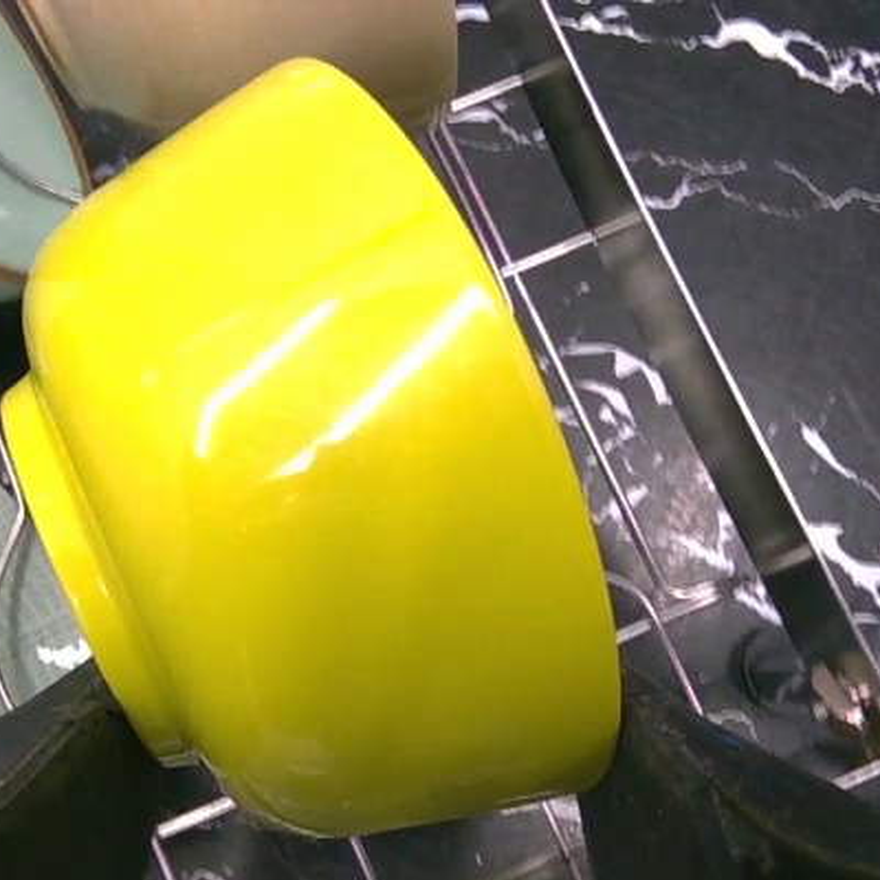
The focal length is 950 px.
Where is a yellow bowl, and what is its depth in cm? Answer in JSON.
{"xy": [298, 482], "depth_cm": 9.3}
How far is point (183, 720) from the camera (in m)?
0.110
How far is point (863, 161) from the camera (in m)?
0.262
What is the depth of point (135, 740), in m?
0.121
